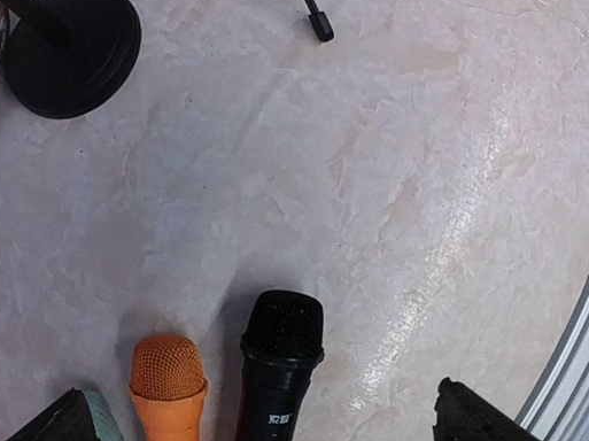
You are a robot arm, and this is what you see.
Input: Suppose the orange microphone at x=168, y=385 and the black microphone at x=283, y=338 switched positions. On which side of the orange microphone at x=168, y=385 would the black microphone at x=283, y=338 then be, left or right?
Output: Left.
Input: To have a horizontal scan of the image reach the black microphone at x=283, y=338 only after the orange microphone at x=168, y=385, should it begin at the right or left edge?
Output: Left.
